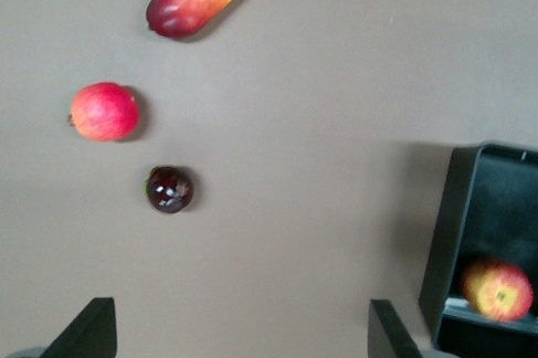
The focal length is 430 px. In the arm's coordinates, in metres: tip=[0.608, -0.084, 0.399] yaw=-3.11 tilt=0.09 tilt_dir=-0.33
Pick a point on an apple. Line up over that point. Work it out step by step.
Apple: at (497, 287)
Spot straight below the gripper: (288, 189)
Offset right in the image ≈ 0.246 m
Offset up in the image ≈ -0.110 m
Image right, in the arm's axes = (cos(yaw), sin(yaw)) = (cos(-3.11), sin(-3.11)) = (-1.000, -0.032)
Image up, in the arm's axes = (-sin(yaw), cos(yaw)) = (0.032, -1.000)
Move = offset right × image right + offset up × image up = 0.246 × (-1.000, -0.032) + (-0.110) × (0.032, -1.000) = (-0.250, 0.102) m
Goal = tip + move = (0.608, -0.084) + (-0.250, 0.102) = (0.358, 0.018) m
Length of the move = √((-0.250)² + 0.102²) = 0.270 m
Lined up before moving (within 0.02 m)? 0.270 ≥ 0.02, so no
